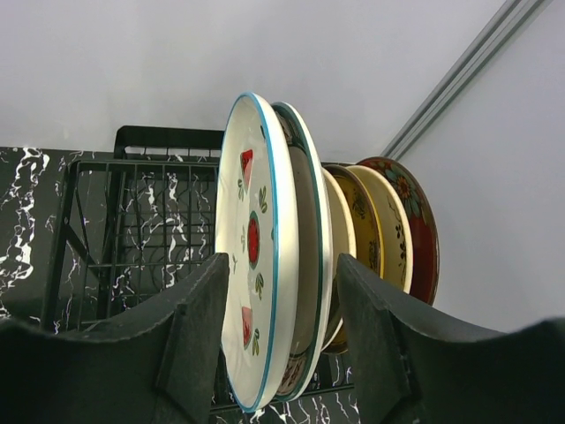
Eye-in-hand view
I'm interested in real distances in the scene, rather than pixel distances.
Quick check: how far is the point at (323, 365) from the point at (138, 78)?
Answer:
About 18.7 inches apart.
Not the pixel distance, the real one: how far is the point at (178, 259) from the point at (43, 137)?
Answer:
Looks like 11.1 inches.
Does the camera see the point at (323, 365) from a shorter distance than the point at (367, 25)?
Answer:
no
What's the camera depth reading for the point at (26, 87)?
Answer:
17.4 inches from the camera.
What's the depth of the point at (178, 259) in this frame?
Answer:
It's 20.7 inches away.
between the point at (151, 122) and the point at (138, 78) which is further from camera
Answer:
That would be the point at (151, 122).
Guess how far the point at (43, 137) is from the lens.
Answer:
The camera is 20.8 inches from the point at (43, 137).
